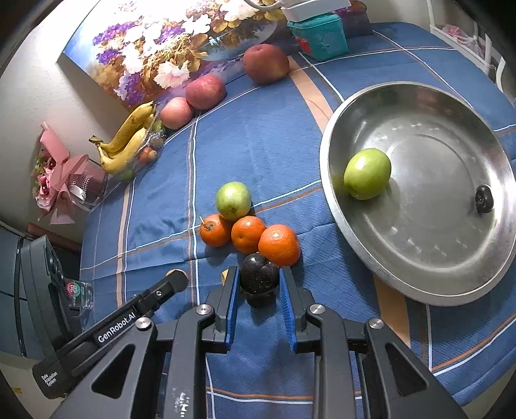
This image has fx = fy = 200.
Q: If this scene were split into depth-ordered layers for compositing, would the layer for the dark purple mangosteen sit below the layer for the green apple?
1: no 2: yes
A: 1
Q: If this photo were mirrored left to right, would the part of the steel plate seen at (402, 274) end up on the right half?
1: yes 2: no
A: 2
